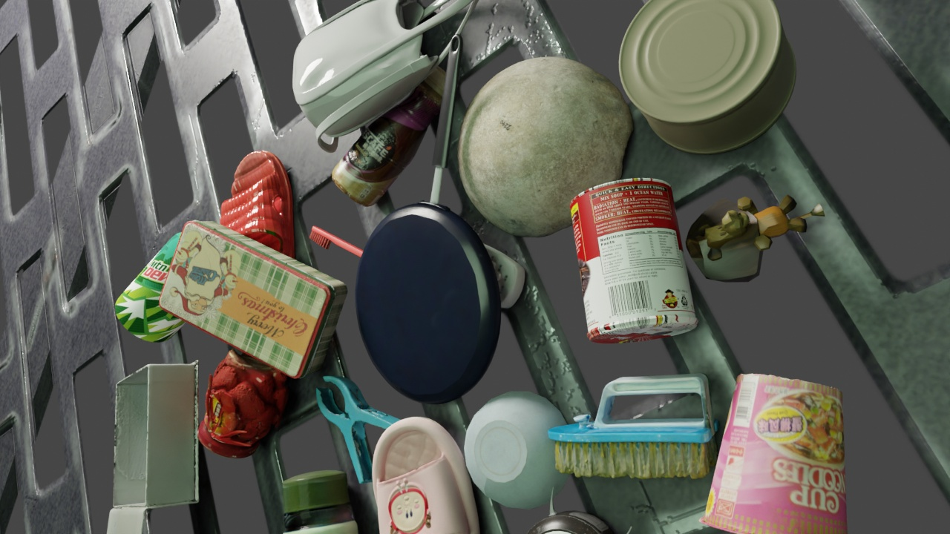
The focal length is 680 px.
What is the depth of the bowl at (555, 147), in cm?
63.8
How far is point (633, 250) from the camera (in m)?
0.515
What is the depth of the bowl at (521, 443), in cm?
61.3
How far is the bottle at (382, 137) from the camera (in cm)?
73.4
